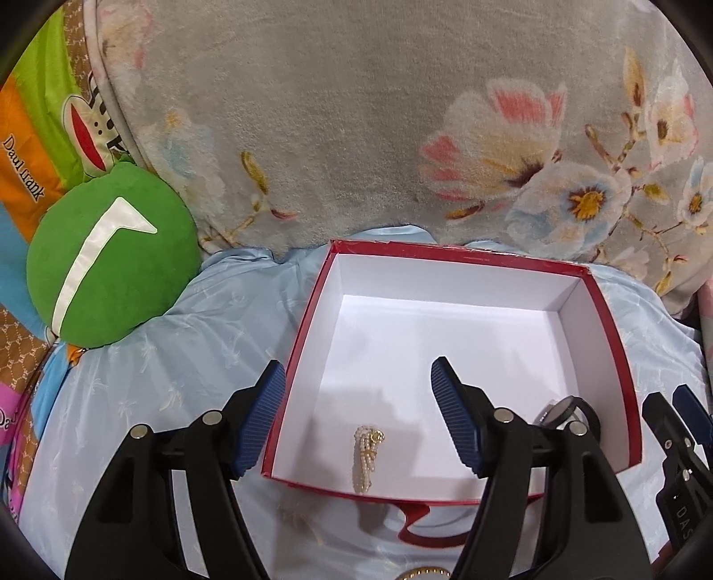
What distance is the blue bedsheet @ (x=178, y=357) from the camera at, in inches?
12.0 inches

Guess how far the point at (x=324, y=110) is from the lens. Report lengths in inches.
10.1 inches

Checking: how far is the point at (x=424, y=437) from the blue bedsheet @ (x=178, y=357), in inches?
12.5 inches

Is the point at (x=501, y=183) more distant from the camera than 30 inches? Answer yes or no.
no

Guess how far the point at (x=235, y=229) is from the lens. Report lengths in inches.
16.6 inches

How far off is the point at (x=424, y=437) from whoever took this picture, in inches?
9.2 inches

